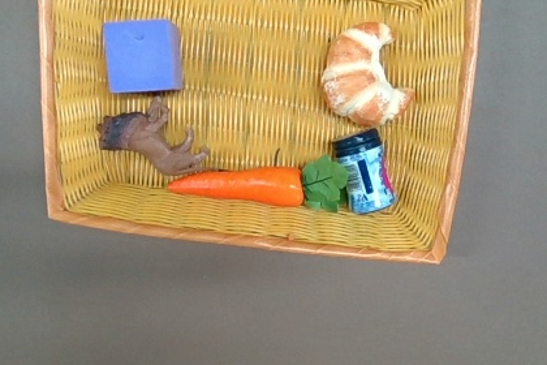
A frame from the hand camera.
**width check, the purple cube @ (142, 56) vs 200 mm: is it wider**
no

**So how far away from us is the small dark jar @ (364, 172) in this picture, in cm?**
49.2

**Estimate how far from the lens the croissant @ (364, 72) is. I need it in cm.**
47.3

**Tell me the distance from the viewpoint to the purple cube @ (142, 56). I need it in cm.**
45.4

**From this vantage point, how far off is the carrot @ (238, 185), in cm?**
51.3

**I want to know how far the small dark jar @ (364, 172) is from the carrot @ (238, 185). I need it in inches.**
5.0

